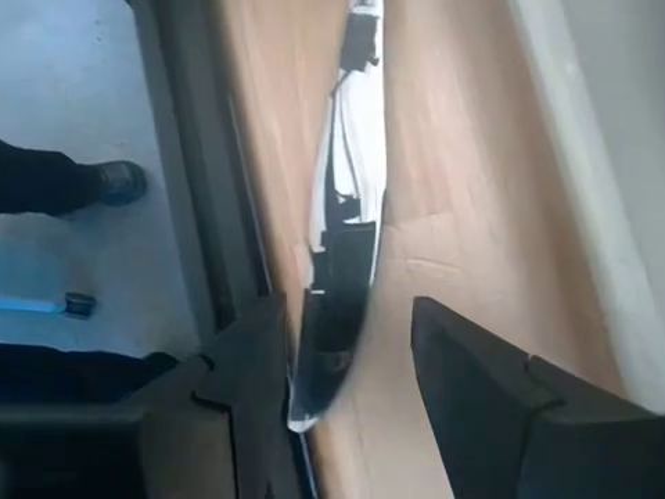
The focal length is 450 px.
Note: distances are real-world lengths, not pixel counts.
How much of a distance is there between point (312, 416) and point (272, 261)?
0.043 m

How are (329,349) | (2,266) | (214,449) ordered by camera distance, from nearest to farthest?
1. (214,449)
2. (329,349)
3. (2,266)

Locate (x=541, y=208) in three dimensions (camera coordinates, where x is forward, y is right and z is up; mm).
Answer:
(122, 55, 11)

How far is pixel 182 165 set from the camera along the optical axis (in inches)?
5.15

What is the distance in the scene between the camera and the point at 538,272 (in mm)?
122

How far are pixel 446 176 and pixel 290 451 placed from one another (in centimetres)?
8.7

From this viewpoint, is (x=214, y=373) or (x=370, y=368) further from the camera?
(x=370, y=368)

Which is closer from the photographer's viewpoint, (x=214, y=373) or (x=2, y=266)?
(x=214, y=373)

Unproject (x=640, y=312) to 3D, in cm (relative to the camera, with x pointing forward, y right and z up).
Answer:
(11.9, 7.9, -1.6)

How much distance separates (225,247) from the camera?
127 millimetres

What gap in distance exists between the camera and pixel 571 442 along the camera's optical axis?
0.167 ft

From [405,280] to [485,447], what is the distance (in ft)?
0.190

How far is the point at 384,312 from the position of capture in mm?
124

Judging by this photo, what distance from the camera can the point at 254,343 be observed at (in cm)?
7.8

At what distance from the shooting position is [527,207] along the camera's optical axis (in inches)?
4.83

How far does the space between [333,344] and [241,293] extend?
0.030m

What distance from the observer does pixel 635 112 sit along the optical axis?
0.125m
